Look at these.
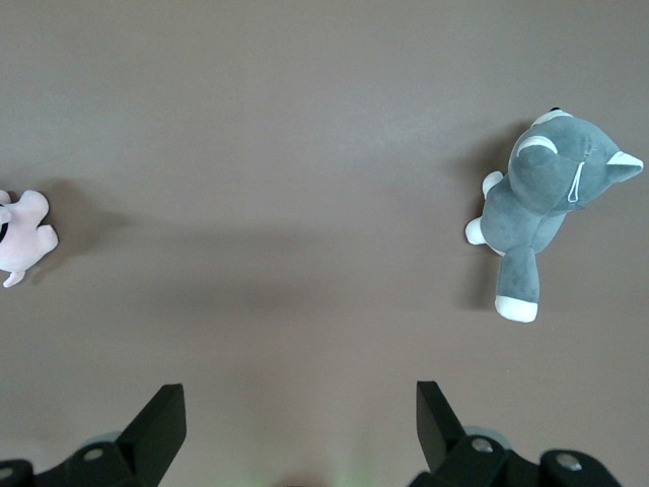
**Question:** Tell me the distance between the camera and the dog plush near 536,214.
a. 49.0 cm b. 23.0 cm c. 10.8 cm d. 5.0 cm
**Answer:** a. 49.0 cm

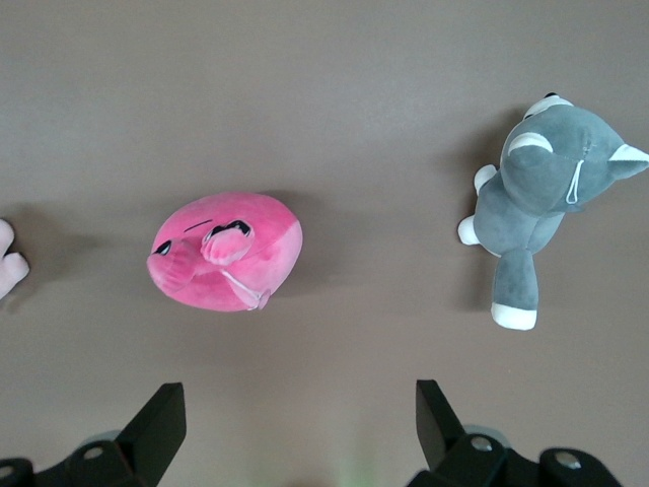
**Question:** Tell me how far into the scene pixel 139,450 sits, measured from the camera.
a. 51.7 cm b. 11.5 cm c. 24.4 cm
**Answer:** b. 11.5 cm

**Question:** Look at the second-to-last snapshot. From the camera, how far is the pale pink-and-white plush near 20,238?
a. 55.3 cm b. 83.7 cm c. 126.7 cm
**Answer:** a. 55.3 cm

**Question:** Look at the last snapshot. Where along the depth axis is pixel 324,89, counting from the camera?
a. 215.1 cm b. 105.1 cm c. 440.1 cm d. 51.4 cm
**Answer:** d. 51.4 cm

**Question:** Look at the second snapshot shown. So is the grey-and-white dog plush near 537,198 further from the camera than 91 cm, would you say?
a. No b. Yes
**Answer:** a. No

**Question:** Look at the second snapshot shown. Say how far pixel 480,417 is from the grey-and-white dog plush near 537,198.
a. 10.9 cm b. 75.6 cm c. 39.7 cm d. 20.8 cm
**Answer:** c. 39.7 cm

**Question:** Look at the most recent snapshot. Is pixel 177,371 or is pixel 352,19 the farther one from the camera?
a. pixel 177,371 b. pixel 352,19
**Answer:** a. pixel 177,371

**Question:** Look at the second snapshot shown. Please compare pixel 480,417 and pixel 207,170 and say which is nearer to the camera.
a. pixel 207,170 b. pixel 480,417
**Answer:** a. pixel 207,170

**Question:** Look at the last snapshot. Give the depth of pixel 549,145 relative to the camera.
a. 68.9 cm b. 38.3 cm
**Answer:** b. 38.3 cm

